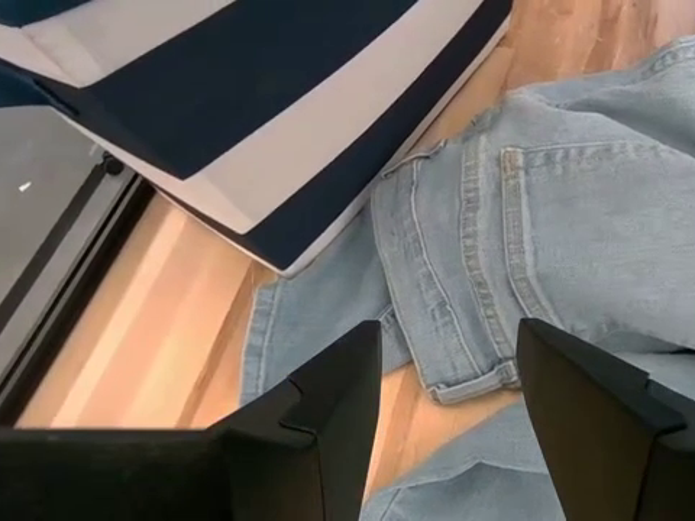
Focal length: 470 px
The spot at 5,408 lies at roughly 17 inches from the camera.
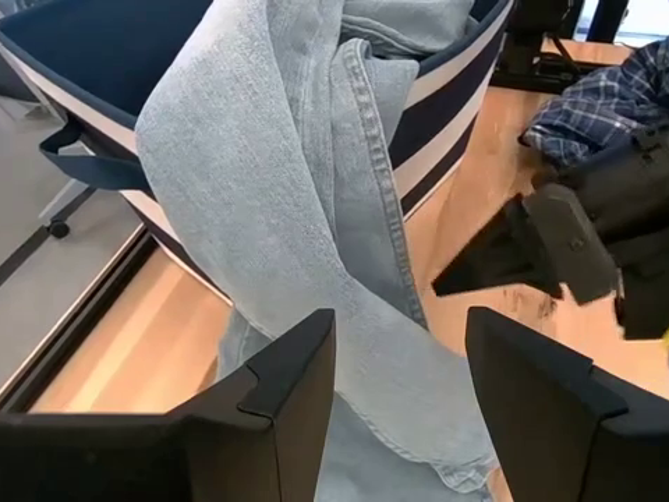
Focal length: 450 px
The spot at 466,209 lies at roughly 23 inches from the camera.
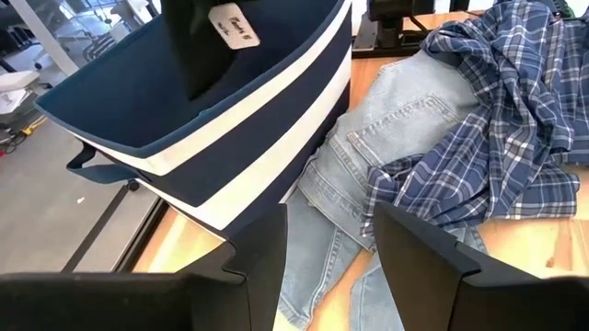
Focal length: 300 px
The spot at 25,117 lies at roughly 115 inches from the camera.
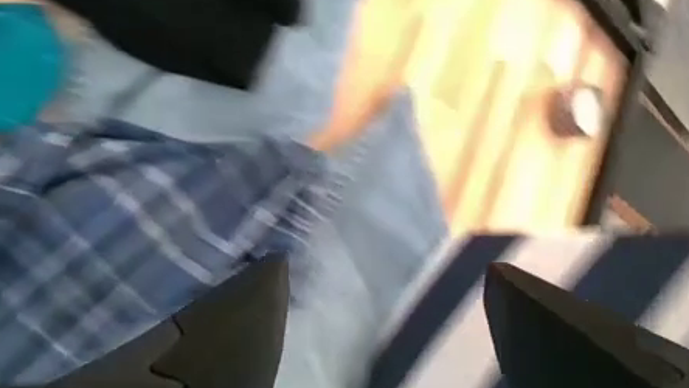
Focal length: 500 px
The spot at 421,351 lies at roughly 14 inches from the camera.
